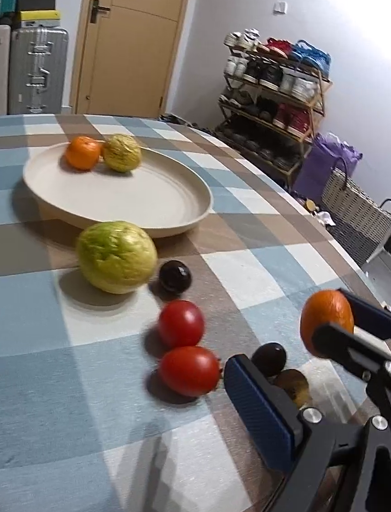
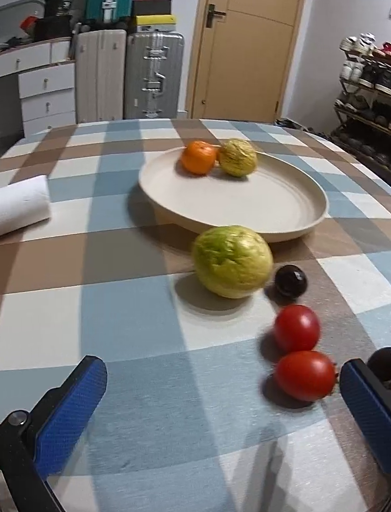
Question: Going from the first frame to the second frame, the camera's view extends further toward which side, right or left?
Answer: Left.

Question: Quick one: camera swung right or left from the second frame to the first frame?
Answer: Right.

